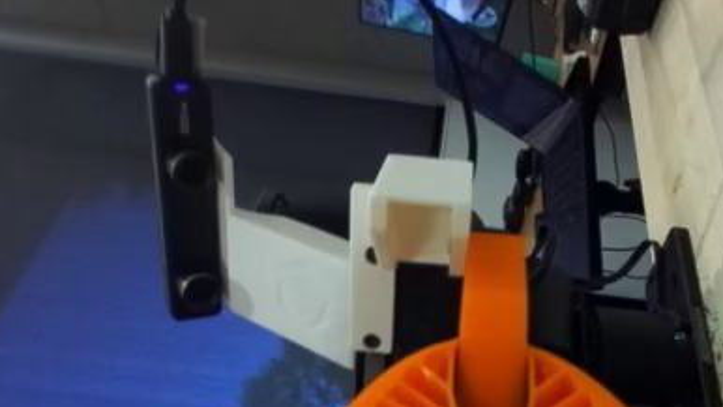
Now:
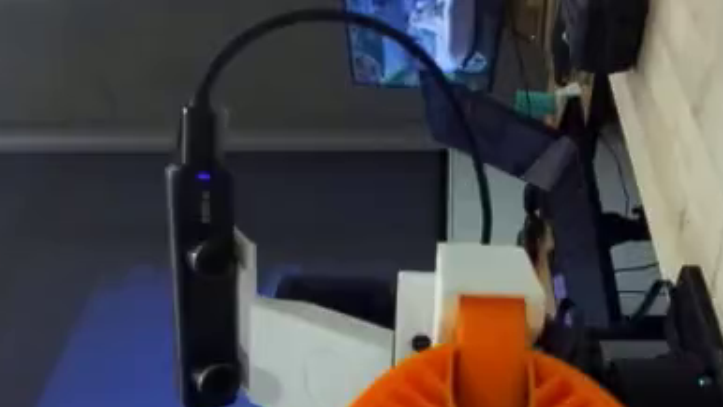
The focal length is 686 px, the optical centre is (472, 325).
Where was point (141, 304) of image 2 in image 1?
[117, 223]
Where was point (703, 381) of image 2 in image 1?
[678, 337]
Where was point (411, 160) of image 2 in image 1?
[407, 111]
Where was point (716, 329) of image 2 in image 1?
[696, 288]
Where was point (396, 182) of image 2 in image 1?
[389, 132]
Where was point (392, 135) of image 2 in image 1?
[391, 83]
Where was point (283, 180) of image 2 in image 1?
[275, 115]
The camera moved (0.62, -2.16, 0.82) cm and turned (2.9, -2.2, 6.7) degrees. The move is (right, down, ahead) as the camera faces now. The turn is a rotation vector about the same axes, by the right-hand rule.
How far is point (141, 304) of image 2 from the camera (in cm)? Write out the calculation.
Same point in image 1: (117, 223)
Lens distortion: small
Without the rotation = (117, 223) rotated by (-2.9, 2.2, -6.7) degrees = (144, 299)
Disparity in y = 299 - 304 = -5 px, too small to triangulate
Estimated depth ~ 326.6 cm
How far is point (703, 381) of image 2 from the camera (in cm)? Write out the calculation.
Same point in image 1: (678, 337)
Lens distortion: small
Without the rotation = (678, 337) rotated by (-2.9, 2.2, -6.7) degrees = (709, 346)
Disparity in y = 346 - 381 = -35 px
Pixels from centre = 346 - 325 = 21 px
Depth = (focal length * move down - pixels from centre * move ahead) / disparity = (686 * (-2.16) - 21 * 0.82) / (-35) = (-1481.76 - 17.22) / (-35) = -1498.98 / (-35) = 42.8 cm
